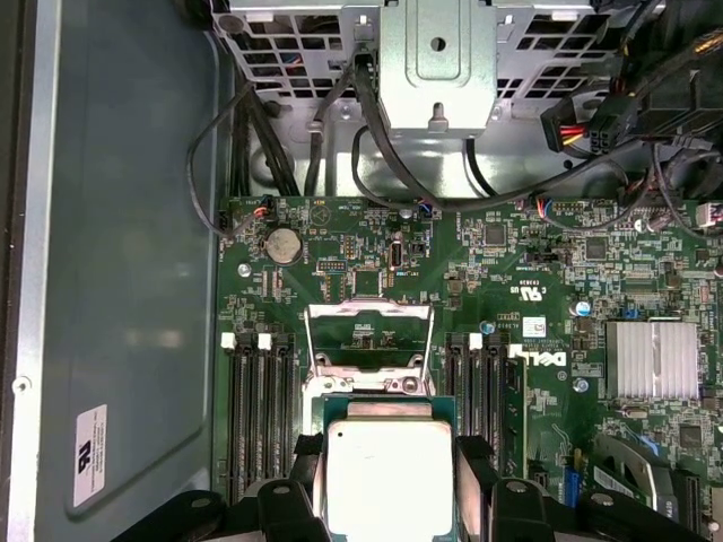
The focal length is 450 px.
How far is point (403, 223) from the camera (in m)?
0.262
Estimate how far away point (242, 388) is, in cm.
25.9
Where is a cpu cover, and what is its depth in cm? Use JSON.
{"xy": [369, 383], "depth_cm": 25.1}
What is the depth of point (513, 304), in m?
0.257
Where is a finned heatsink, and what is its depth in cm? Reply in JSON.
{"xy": [652, 359], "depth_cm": 24.1}
